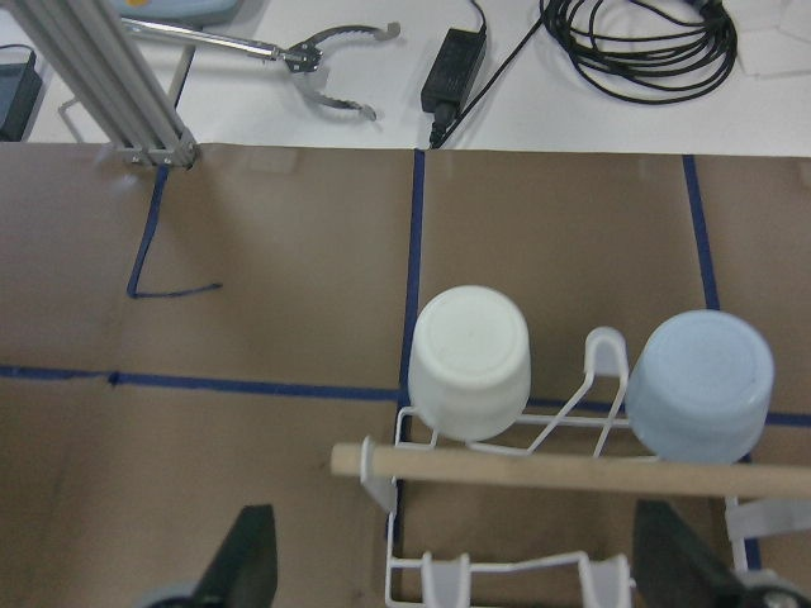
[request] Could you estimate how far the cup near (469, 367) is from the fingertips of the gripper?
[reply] 132 mm
